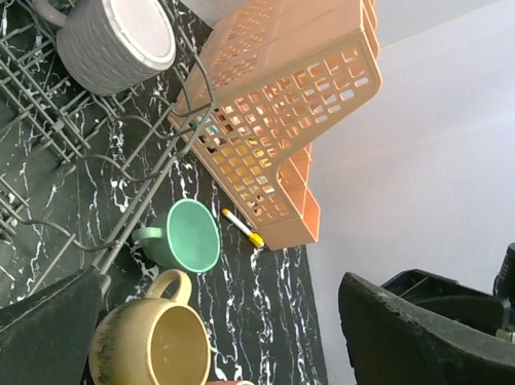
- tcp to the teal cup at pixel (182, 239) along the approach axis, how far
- The remaining forward travel before the fingers are even with the teal cup at pixel (182, 239) is 22.8 cm.
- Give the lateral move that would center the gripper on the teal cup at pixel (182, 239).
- The arm's lateral step to align the jaws with the teal cup at pixel (182, 239) is 4.9 cm to the left.
